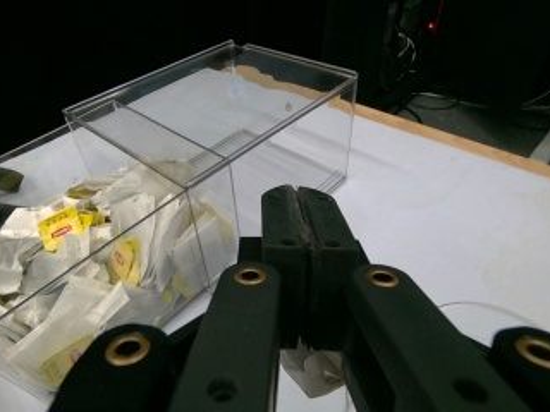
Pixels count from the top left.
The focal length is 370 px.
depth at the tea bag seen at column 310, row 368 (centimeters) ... 9.1
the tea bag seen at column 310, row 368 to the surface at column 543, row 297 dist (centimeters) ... 26.5
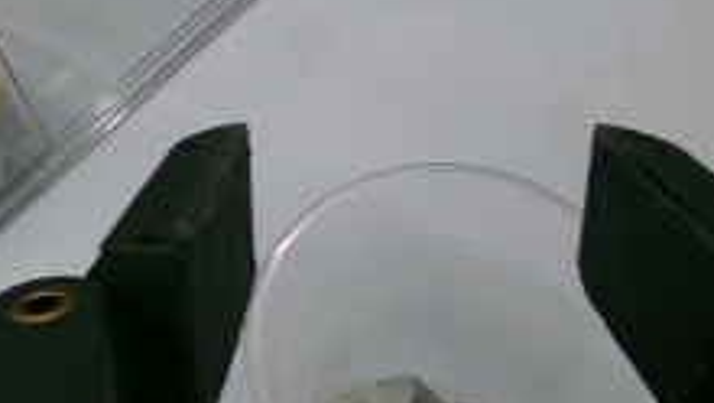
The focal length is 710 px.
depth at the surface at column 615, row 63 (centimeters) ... 29.0
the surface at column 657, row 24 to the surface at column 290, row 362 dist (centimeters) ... 24.7
